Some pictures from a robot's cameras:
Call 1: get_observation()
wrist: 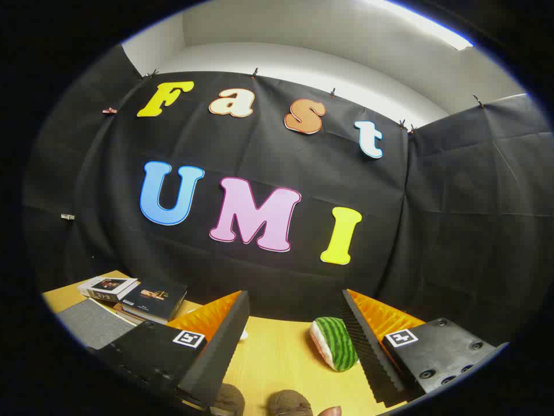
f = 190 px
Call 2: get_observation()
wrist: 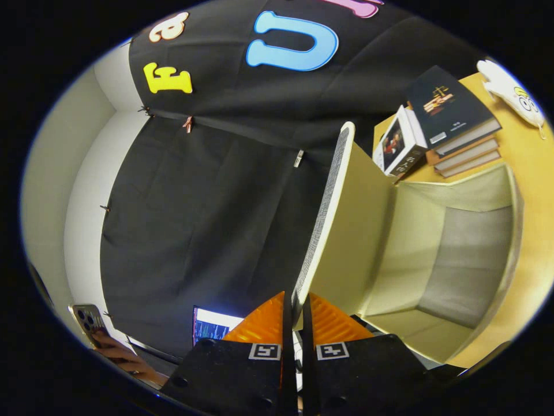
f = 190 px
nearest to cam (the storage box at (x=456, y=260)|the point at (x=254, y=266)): The storage box at (x=456, y=260)
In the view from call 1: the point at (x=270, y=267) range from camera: 83 centimetres
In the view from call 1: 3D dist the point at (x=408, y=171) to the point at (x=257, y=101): 108 centimetres
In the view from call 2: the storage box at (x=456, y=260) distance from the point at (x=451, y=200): 14 centimetres
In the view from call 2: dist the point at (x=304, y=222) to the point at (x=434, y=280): 80 centimetres
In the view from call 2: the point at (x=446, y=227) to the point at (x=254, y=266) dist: 89 centimetres
